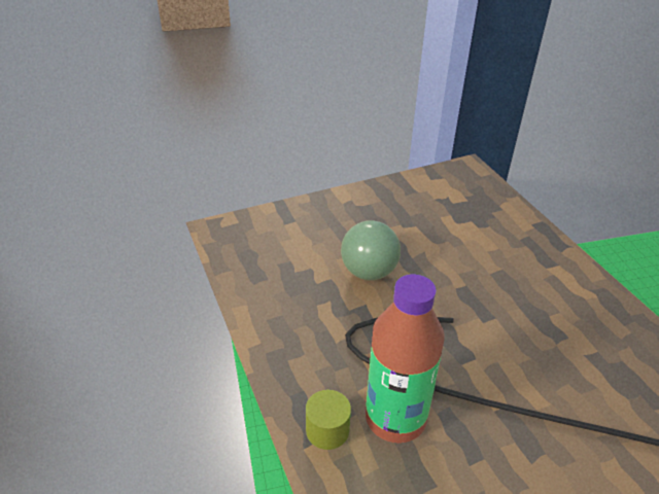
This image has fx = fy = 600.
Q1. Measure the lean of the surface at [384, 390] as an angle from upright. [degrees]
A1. 0 degrees.

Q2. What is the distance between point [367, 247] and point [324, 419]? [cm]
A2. 20.1 centimeters.

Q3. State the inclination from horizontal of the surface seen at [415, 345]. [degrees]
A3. 65 degrees.

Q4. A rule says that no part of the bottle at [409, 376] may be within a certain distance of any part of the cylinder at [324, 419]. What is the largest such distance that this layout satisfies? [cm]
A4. 1.7 centimeters.

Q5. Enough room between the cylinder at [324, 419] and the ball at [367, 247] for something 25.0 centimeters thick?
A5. No.

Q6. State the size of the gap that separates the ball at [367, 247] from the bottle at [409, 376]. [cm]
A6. 13.0 centimeters.

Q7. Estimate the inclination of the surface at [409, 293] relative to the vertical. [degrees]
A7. 90 degrees.

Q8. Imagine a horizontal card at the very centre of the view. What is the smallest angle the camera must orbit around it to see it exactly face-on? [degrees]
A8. 49 degrees.

